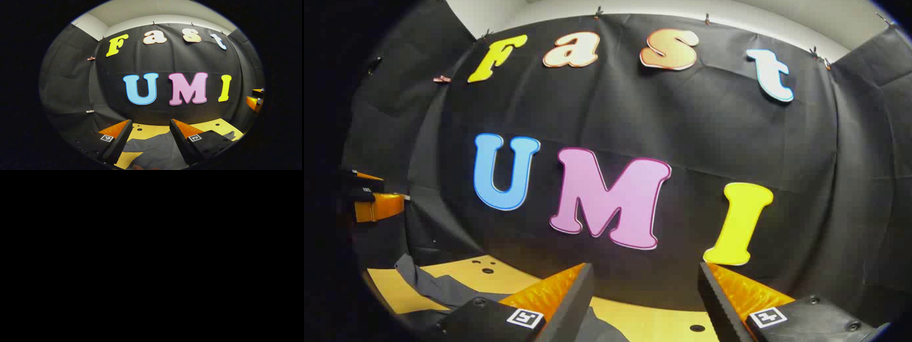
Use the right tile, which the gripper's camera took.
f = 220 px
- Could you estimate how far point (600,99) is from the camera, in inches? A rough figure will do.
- Roughly 26in.
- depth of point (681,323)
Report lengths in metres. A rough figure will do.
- Roughly 0.50m from the viewpoint.
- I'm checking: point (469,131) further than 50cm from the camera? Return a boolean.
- true
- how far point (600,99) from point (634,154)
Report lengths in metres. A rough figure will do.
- Estimated: 0.24m.
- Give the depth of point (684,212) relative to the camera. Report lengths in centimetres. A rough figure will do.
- Maybe 57cm.
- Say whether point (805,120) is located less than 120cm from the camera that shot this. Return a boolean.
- true
